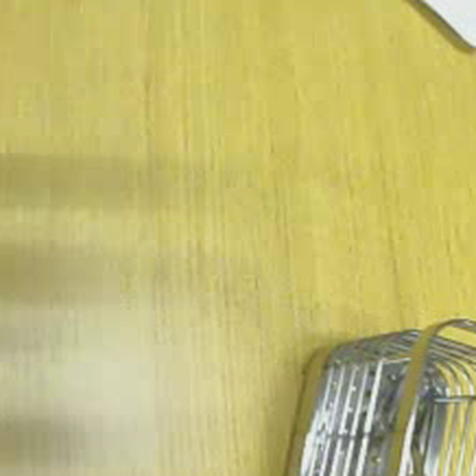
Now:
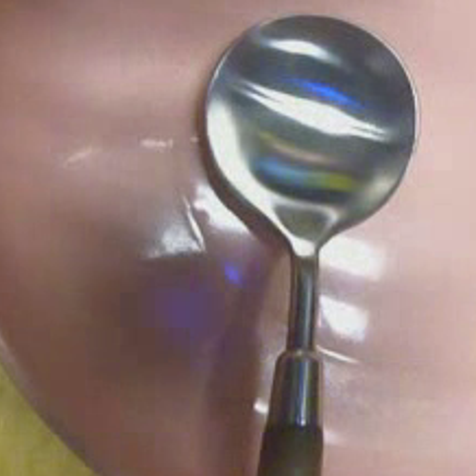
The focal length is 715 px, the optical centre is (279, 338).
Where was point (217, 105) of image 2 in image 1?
out of view
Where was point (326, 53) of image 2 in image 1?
out of view
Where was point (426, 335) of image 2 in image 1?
out of view
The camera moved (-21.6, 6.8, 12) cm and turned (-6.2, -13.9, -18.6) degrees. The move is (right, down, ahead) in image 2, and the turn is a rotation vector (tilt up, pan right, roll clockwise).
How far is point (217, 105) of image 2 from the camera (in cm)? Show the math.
Same point in image 1: out of view, so can't triangulate
Depth by eye: about 13.6 cm
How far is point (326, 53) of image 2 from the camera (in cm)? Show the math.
Same point in image 1: out of view, so can't triangulate
Depth by eye: about 13.7 cm
